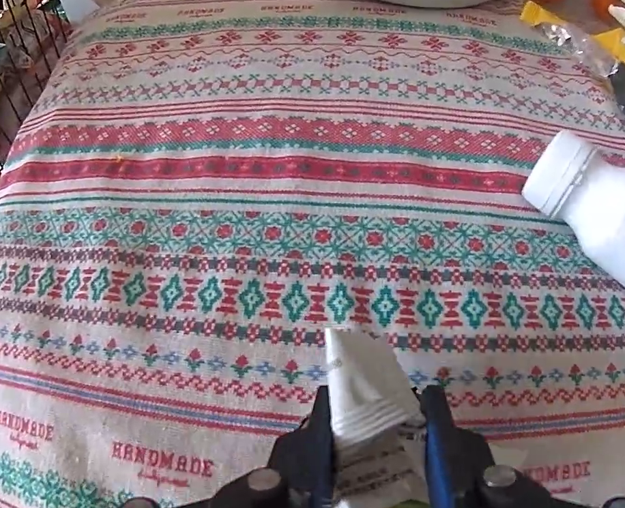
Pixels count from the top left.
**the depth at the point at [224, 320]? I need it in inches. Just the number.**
6.2

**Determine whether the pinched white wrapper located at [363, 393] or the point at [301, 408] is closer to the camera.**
pinched white wrapper located at [363, 393]

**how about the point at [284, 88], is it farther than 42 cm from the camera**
No.

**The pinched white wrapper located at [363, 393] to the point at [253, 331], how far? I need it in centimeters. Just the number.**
6.9

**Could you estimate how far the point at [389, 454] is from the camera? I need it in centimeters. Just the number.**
9.1

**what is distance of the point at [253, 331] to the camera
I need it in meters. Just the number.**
0.156

